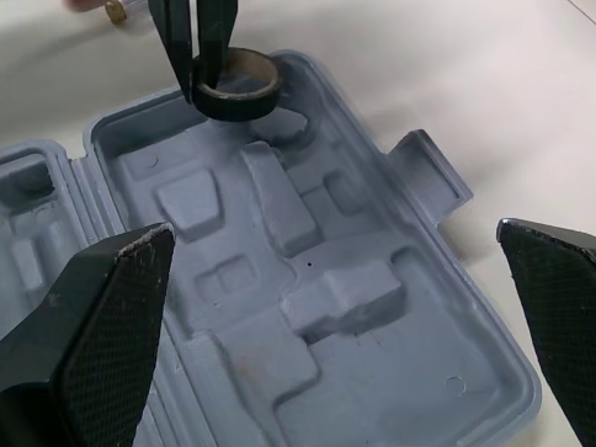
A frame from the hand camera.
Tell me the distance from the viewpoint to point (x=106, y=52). 26.7 cm.
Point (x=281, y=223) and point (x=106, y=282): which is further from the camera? Point (x=281, y=223).
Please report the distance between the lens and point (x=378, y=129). 25.2 cm.
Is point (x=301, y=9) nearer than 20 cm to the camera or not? Nope.
